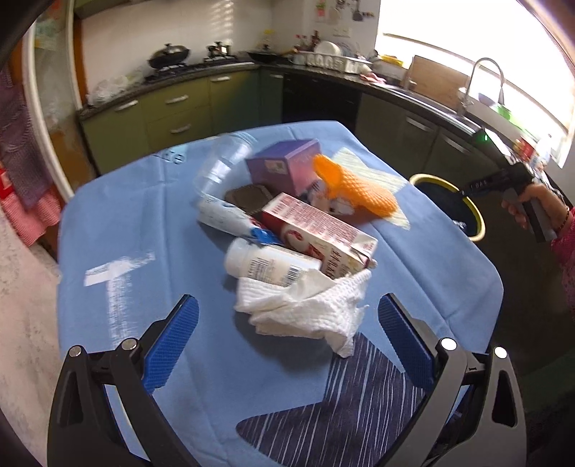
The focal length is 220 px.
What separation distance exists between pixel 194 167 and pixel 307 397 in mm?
373

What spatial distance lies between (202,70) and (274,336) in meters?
1.558

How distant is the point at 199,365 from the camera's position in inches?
6.44

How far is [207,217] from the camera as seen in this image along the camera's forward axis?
10.07 inches

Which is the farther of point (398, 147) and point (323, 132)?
point (398, 147)

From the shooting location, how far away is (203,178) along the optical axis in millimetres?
287

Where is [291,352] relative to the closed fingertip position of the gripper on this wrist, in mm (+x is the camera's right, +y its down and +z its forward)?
(6, 68, 48)

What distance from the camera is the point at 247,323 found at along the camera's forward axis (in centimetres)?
19.5

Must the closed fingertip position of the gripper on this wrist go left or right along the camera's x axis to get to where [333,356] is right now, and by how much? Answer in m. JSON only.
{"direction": "right", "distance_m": 0.043}

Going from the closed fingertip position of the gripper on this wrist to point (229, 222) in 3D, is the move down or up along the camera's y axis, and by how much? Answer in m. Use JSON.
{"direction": "up", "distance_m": 0.050}

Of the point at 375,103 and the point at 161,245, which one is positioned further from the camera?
the point at 375,103

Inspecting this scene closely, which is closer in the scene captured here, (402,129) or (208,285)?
(208,285)

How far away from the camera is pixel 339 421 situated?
134 millimetres

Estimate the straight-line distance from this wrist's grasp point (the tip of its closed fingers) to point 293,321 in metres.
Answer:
0.031

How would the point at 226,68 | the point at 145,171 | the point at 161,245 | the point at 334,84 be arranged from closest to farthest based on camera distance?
the point at 161,245 < the point at 145,171 < the point at 334,84 < the point at 226,68

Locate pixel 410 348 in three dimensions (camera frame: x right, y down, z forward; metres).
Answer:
(0.052, 0.046, 0.073)

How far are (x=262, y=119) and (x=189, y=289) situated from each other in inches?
64.93

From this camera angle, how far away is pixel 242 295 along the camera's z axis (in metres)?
0.172

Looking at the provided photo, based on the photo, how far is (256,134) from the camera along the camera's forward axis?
41.5 centimetres

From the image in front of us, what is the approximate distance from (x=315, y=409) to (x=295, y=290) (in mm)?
108

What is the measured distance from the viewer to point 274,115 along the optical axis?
1.415 metres

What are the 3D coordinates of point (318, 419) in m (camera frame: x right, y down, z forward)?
(0.027, 0.152, 0.137)

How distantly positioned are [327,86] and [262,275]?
1.146 m

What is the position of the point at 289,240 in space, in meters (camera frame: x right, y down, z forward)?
(0.004, 0.004, 0.218)

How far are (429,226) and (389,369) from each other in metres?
0.232

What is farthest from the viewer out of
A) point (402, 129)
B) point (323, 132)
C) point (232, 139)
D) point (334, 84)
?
point (334, 84)

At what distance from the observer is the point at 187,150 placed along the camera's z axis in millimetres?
366
